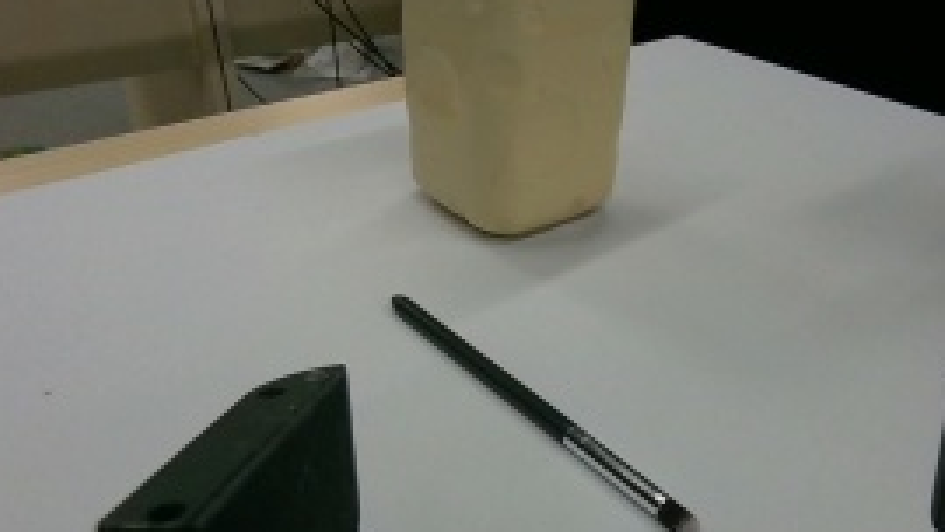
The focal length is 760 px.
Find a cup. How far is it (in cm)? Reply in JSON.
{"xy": [519, 82], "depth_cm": 30.1}
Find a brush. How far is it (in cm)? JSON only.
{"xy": [540, 414], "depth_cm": 25.1}
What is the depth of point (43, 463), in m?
0.22
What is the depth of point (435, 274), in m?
0.32
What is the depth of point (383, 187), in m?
0.39
